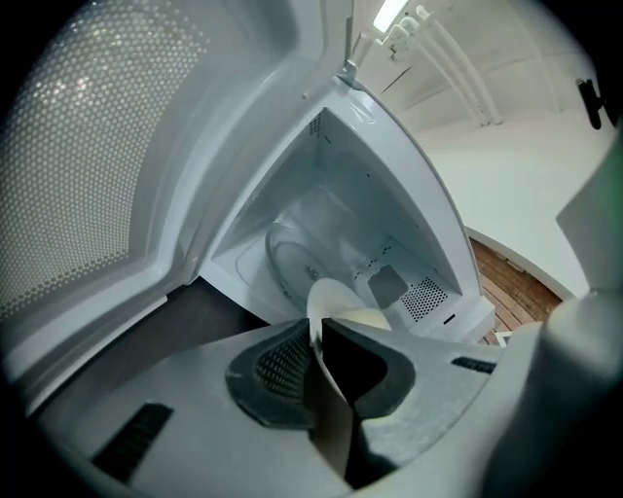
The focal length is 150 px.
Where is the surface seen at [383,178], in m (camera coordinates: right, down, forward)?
(0.064, -0.063, 0.120)

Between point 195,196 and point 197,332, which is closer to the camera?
point 195,196

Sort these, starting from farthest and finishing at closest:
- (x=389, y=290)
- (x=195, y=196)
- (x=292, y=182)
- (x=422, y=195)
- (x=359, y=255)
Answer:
(x=359, y=255) → (x=292, y=182) → (x=389, y=290) → (x=422, y=195) → (x=195, y=196)

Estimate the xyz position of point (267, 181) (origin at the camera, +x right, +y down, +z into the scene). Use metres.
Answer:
(-0.042, -0.062, 0.127)

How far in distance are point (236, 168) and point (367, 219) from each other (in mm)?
347

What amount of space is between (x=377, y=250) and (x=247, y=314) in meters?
0.356

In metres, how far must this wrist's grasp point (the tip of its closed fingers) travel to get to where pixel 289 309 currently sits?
0.086

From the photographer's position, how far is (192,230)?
0.085 meters

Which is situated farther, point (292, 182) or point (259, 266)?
point (292, 182)

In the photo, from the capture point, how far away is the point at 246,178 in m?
0.099

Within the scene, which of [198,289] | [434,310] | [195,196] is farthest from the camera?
[434,310]

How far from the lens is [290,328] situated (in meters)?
0.093

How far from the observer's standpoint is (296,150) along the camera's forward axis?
0.400 feet

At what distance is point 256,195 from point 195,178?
7.2 centimetres

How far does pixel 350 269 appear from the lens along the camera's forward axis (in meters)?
0.425

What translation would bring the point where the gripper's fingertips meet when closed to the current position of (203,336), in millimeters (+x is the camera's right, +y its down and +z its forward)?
(-118, 36, 5)

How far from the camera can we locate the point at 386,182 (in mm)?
120

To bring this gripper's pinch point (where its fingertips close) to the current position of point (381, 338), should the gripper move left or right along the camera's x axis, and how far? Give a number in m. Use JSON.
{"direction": "right", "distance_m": 0.030}

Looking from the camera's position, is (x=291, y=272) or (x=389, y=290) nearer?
(x=291, y=272)

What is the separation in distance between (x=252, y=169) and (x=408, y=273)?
313 mm

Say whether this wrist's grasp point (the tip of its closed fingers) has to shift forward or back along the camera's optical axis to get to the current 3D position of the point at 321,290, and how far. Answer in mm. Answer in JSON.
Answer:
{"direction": "forward", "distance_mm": 30}

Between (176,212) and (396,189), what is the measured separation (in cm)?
16.4

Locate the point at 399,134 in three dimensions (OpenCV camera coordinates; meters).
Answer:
(0.068, -0.088, 0.089)

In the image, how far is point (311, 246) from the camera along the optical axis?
0.382 metres

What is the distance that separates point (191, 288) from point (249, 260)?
0.265ft

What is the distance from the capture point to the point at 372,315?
14.4 centimetres

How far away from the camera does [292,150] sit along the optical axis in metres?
0.114
